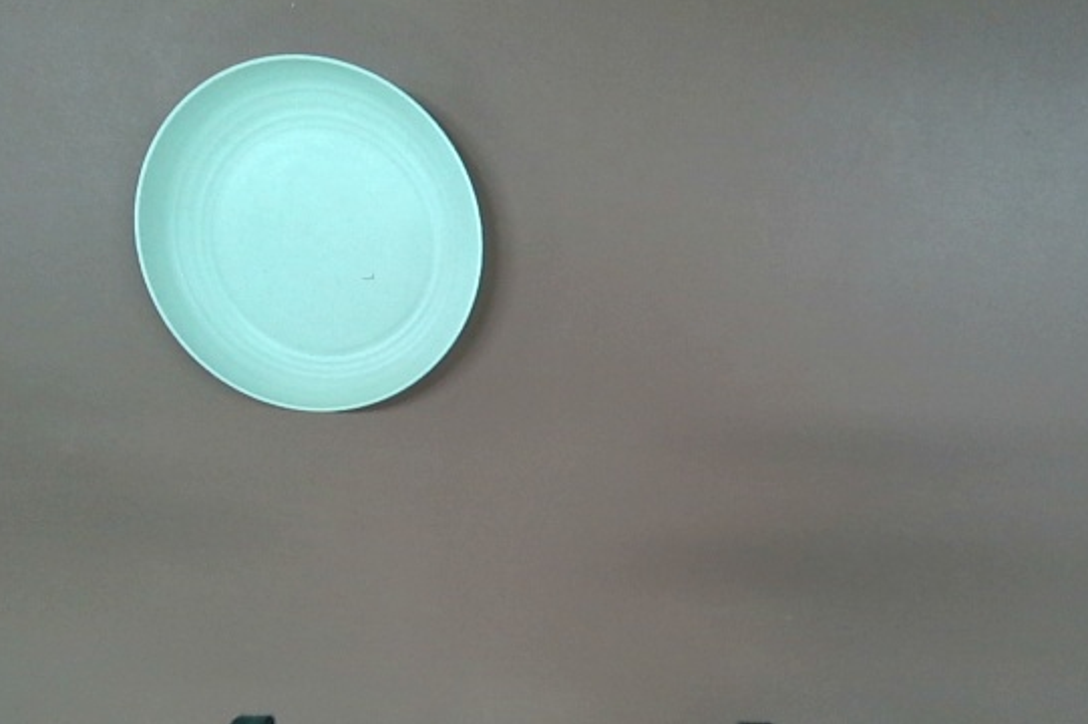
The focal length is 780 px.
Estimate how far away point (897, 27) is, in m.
0.495
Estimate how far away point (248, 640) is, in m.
0.597
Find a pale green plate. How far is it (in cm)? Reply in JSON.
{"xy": [310, 228], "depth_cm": 52.4}
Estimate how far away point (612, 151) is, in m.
0.514
